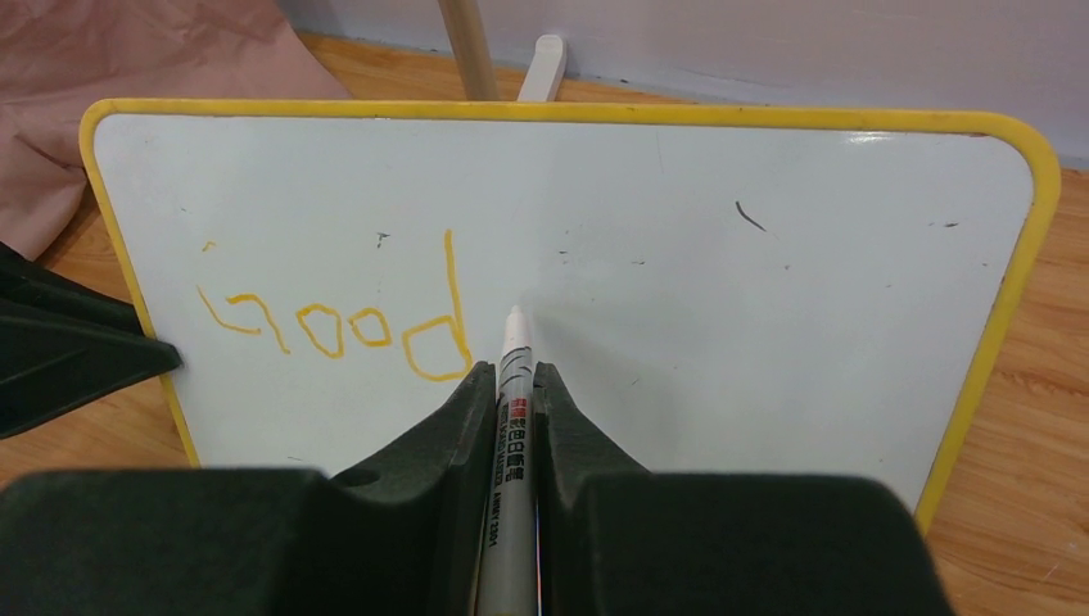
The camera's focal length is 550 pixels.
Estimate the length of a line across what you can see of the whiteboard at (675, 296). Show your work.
Physical size ≈ 34.7 cm
Edges: (127, 264), (1007, 316)
Size in the image = √((1007 − 127)² + (316 − 264)²) = 882 px
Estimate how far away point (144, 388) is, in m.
0.438
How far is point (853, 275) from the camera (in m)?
0.179
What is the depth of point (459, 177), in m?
0.198
